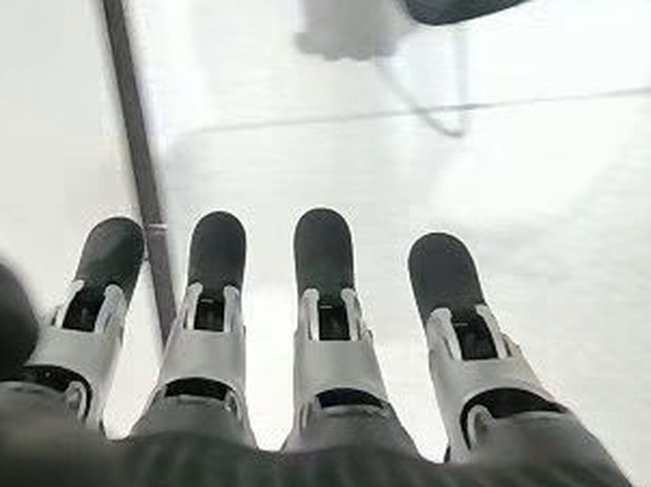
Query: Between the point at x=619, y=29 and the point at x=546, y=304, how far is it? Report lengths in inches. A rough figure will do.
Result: 9
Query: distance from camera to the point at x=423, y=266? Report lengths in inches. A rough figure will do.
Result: 5
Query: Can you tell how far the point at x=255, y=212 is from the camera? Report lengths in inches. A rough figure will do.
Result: 24
